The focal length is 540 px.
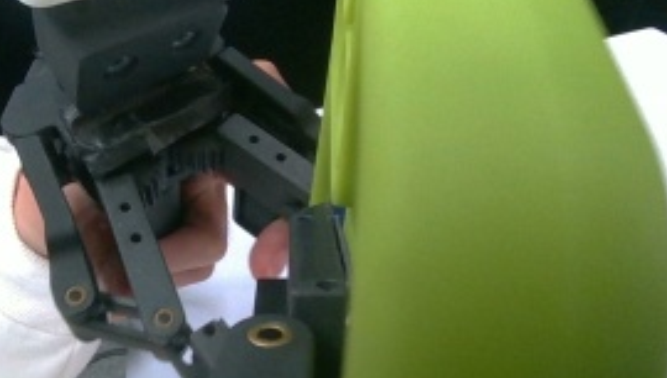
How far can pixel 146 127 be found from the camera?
14.8 cm

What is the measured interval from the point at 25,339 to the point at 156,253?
13.0cm

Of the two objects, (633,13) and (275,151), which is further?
(633,13)

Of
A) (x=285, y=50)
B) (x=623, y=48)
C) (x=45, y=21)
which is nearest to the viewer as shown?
(x=45, y=21)

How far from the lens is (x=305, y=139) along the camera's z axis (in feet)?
0.55

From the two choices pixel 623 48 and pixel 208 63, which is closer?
pixel 208 63

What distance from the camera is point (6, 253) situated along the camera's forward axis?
205mm

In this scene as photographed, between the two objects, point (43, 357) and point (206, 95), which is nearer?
point (206, 95)

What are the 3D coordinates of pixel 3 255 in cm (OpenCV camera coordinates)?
(-13.4, 2.7, 20.5)

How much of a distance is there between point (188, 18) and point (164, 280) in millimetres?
70

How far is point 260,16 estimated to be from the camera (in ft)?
3.31

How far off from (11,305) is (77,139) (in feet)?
0.37

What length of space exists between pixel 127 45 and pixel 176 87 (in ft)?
0.09

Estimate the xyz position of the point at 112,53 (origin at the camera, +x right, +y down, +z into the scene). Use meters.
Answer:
(-0.056, -0.034, 0.132)

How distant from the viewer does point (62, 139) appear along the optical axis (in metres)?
0.15

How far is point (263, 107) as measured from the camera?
0.17m

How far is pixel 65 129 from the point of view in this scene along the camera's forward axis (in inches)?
5.70

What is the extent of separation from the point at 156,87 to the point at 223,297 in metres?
0.21

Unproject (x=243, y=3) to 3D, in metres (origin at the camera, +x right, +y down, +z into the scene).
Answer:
(-0.166, -0.337, 0.988)

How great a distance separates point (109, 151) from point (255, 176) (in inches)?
1.66

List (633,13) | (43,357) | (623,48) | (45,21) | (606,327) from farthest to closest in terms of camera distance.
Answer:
(633,13) > (623,48) > (43,357) > (45,21) > (606,327)

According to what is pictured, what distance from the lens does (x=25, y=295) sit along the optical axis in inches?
8.23

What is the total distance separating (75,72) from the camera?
130mm
